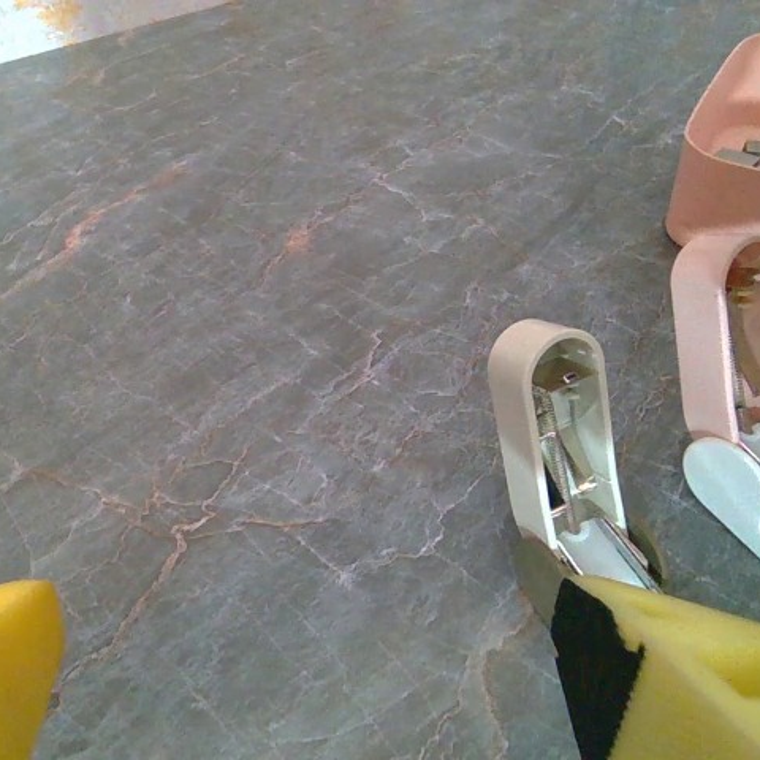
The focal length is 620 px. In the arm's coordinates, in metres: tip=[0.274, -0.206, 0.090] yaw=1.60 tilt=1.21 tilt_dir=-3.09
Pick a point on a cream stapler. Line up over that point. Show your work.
Cream stapler: at (510, 404)
Going straight down, the gripper lands at: (324, 747)
Gap right in the picture ≈ 0.049 m
Gap up in the picture ≈ 0.059 m
Picture right, in the arm's axes = (cos(yaw), sin(yaw)) = (cos(1.60), sin(1.60)) = (-0.029, 1.000)
Picture up, in the arm's axes = (-sin(yaw), cos(yaw)) = (-1.000, -0.029)
Move = gap right × picture right + gap up × picture up = 0.049 × (-0.029, 1.000) + 0.059 × (-1.000, -0.029) = (-0.060, 0.047) m
New position = tip + move = (0.274, -0.206) + (-0.060, 0.047) = (0.214, -0.159) m
Distance to move = √((-0.060)² + 0.047²) = 0.076 m
Lined up already (within 0.02 m)? 0.076 ≥ 0.02, so no
